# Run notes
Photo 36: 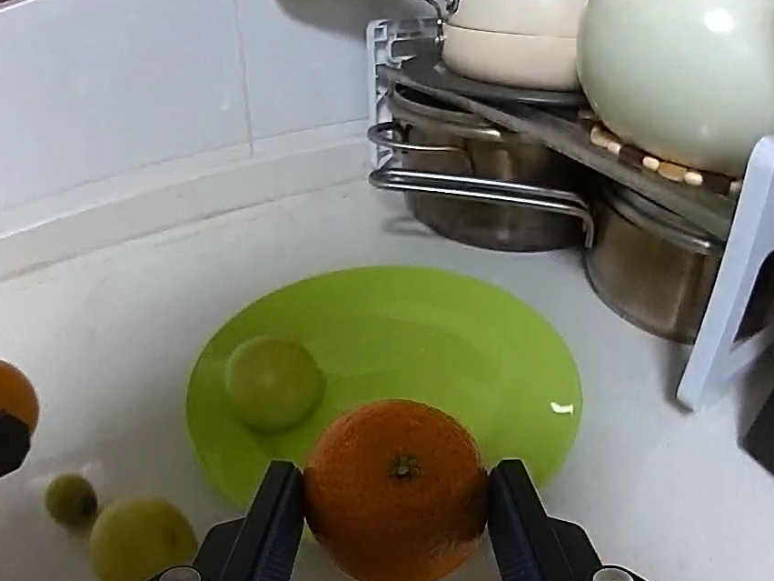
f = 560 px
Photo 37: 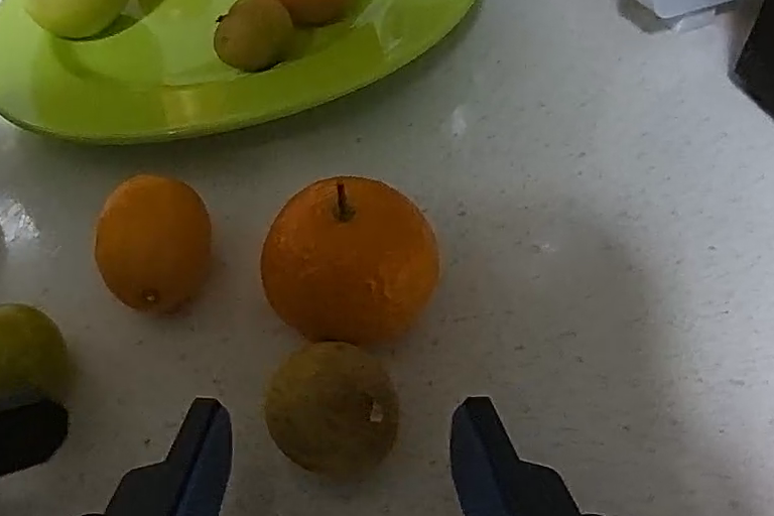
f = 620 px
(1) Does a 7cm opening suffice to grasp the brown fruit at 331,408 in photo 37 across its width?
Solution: Yes.
